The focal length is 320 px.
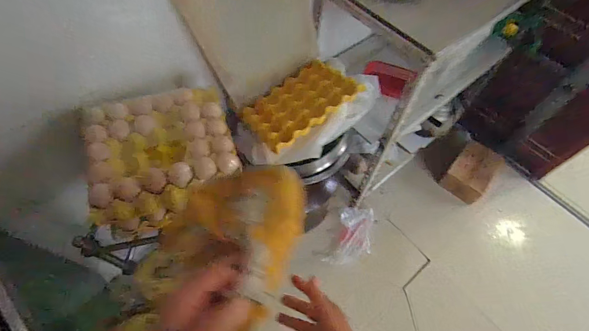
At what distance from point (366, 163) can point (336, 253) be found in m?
0.44

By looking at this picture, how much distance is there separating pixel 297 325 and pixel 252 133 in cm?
54.9

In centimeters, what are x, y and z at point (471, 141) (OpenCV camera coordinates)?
(89.3, -11.9, 159.1)

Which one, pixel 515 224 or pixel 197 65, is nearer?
pixel 197 65

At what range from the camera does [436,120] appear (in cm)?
145.5

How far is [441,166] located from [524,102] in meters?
0.49

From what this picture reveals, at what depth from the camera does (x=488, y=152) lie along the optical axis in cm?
155.6

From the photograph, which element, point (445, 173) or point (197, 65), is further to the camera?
point (445, 173)

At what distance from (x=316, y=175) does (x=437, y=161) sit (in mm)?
941

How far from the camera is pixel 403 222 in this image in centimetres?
148.0

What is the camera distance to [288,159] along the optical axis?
79.8cm

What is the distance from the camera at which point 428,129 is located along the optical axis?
4.825ft

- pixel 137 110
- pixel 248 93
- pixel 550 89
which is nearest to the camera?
pixel 137 110

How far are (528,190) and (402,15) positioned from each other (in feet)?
4.49

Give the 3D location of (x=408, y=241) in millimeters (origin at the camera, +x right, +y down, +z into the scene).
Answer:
(512, 344, 1421)

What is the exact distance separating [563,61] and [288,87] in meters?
1.22

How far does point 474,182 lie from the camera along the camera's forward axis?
1.59 metres

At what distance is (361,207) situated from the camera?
1487 millimetres

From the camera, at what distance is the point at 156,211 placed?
0.61 meters

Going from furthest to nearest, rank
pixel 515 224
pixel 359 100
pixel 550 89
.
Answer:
pixel 515 224 → pixel 550 89 → pixel 359 100

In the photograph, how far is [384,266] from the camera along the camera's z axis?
141.7cm

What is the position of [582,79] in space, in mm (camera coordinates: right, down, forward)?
(1164, -346, 1276)

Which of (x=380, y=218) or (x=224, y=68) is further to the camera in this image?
(x=380, y=218)
